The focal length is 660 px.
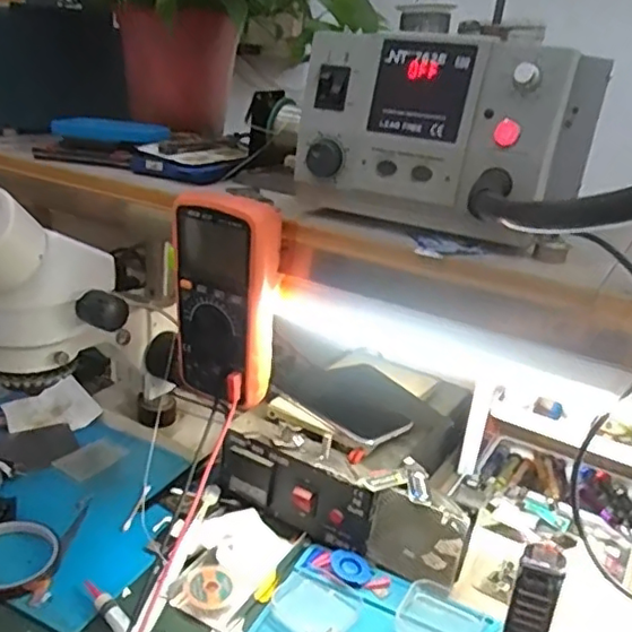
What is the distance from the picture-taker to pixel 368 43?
1.629ft

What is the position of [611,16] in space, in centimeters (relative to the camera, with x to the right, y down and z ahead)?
(49.2, -50.1, 118.5)

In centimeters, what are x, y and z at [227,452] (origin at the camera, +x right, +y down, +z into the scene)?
(-8.9, 13.7, 64.8)

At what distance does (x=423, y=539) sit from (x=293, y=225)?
0.295 meters

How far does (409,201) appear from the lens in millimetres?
509

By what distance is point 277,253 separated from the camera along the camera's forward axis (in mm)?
542

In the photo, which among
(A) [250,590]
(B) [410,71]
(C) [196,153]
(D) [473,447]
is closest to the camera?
(B) [410,71]

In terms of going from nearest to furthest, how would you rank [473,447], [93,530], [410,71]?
[410,71] < [93,530] < [473,447]

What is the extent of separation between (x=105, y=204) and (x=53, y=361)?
23.2cm

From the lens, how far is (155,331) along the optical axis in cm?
67.3

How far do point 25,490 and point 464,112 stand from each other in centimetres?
52.7

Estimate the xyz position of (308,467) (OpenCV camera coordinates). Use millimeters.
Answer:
(-8, 141, 605)

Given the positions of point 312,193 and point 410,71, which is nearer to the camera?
point 410,71

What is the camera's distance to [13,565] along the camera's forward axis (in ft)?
1.778

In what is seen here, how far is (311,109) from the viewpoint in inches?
20.88

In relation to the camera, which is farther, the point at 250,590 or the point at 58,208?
the point at 58,208

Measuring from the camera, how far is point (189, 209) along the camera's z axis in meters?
0.538

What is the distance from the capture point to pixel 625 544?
67.7 centimetres

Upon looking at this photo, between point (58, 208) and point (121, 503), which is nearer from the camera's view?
point (121, 503)

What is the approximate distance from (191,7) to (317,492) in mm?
521

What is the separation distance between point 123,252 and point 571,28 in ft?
2.871

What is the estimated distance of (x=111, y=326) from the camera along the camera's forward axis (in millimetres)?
551

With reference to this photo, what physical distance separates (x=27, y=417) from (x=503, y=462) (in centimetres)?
55.6
